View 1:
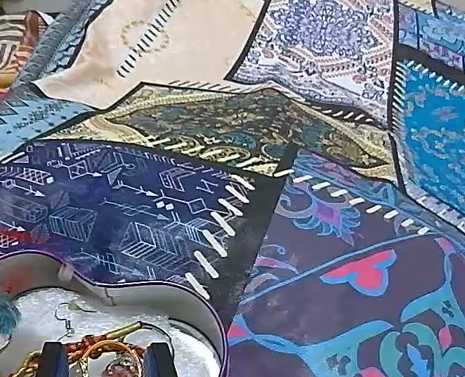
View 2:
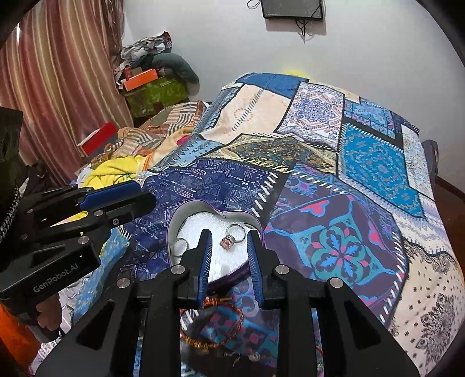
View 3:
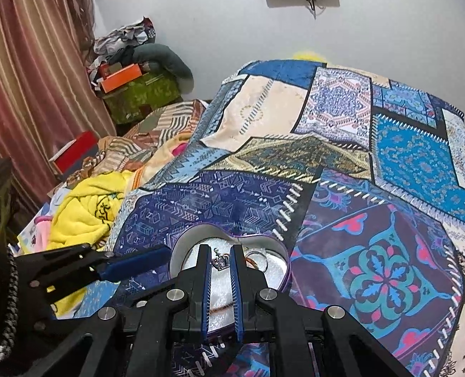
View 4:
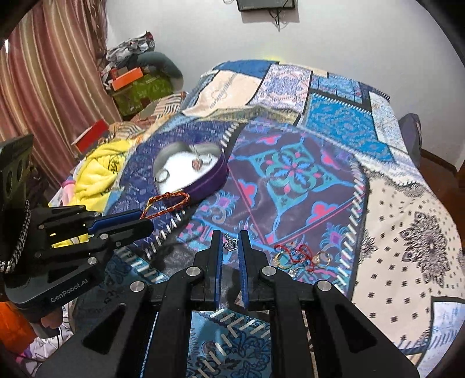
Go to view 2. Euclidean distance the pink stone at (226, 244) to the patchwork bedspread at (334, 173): 21 centimetres
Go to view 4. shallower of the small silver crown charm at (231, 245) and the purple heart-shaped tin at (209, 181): the small silver crown charm
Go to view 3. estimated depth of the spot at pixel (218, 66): 139 centimetres
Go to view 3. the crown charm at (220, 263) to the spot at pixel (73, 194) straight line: 43 centimetres
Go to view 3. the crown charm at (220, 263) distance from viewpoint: 17 centimetres
